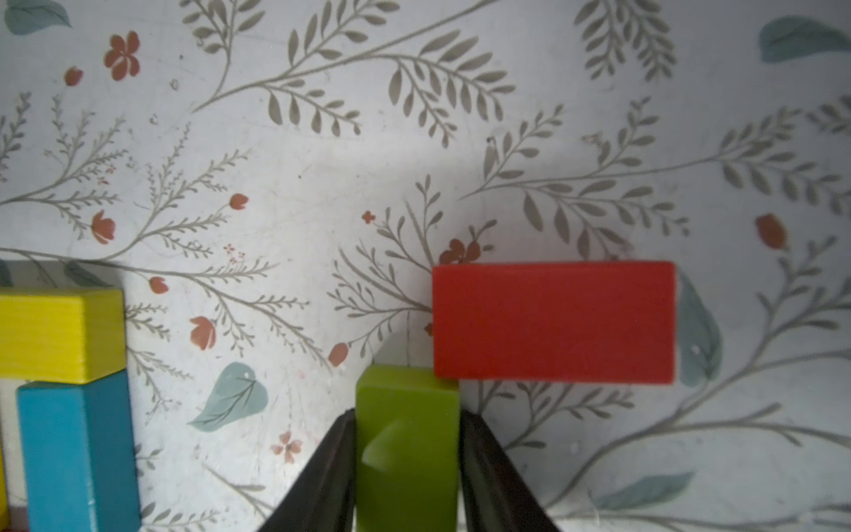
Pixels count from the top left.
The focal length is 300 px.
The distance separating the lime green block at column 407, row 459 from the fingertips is 11 millimeters.
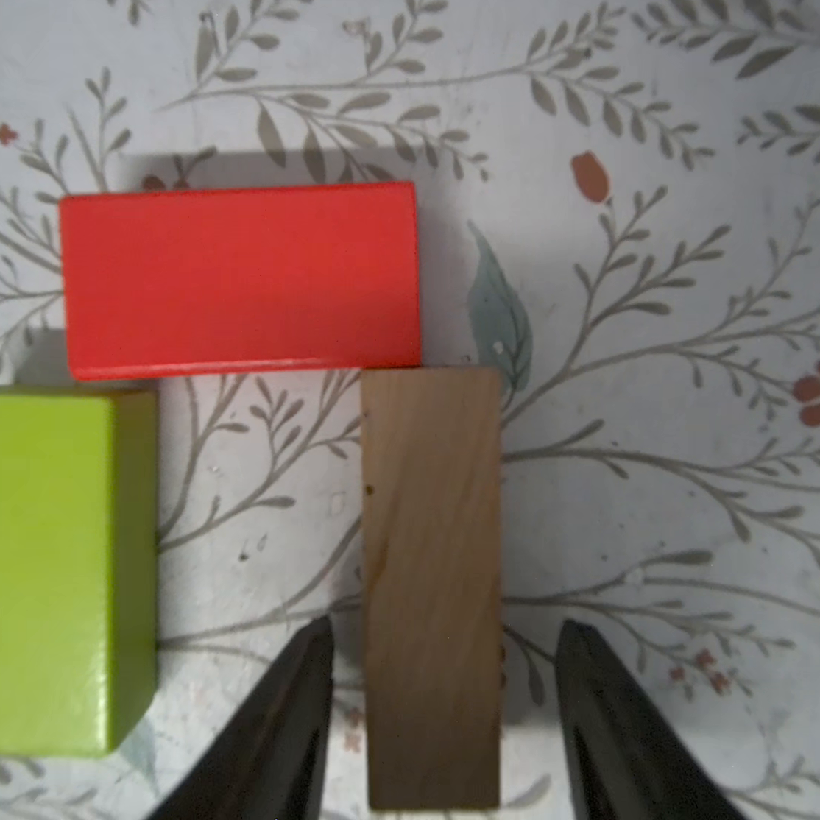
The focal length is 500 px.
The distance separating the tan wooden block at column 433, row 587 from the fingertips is 19 millimeters.
